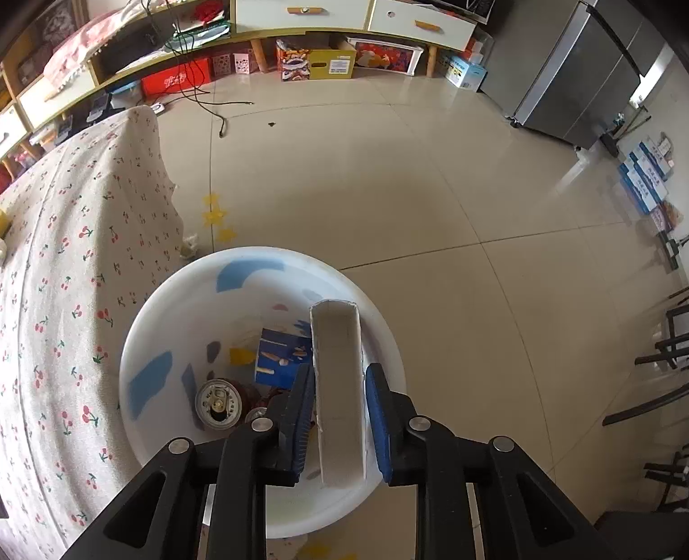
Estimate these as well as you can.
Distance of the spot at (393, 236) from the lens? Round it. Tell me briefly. The spot at (393, 236) is at a depth of 58 centimetres.
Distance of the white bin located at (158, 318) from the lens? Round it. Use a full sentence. From the lens, the white bin located at (158, 318) is about 16 centimetres away.
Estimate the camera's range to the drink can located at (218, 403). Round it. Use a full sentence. Along the camera's viewing axis, the drink can located at (218, 403) is 22 centimetres out.
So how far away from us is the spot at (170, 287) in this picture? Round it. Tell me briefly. The depth of the spot at (170, 287) is 16 centimetres.
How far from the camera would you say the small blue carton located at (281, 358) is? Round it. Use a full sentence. The estimated depth of the small blue carton located at (281, 358) from the camera is 23 centimetres.
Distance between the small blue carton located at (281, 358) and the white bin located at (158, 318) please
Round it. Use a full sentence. A string stretched from the small blue carton located at (281, 358) to the white bin located at (158, 318) would measure 11 centimetres.
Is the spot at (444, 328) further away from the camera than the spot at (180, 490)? yes
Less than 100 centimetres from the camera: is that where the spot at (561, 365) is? yes
